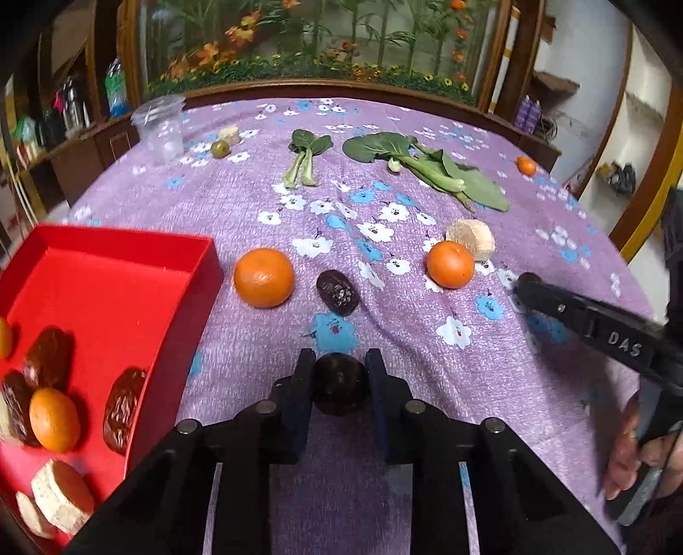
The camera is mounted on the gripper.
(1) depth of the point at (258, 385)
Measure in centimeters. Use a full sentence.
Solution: The distance from the camera to the point at (258, 385) is 11.8 centimeters.
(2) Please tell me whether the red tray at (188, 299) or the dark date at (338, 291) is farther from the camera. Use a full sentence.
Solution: Of the red tray at (188, 299) and the dark date at (338, 291), the one sitting further away is the dark date.
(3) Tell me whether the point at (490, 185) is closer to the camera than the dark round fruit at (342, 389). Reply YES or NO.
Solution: NO
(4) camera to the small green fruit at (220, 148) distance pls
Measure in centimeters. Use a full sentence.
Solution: In this image, the depth of the small green fruit at (220, 148) is roughly 25.7 centimeters.
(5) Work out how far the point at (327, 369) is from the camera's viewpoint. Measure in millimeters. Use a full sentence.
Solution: In camera coordinates, the point at (327, 369) has a depth of 107 millimeters.
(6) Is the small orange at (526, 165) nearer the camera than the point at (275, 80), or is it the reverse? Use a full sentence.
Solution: Depth-wise, of the small orange at (526, 165) and the point at (275, 80), the nearer is the small orange at (526, 165).
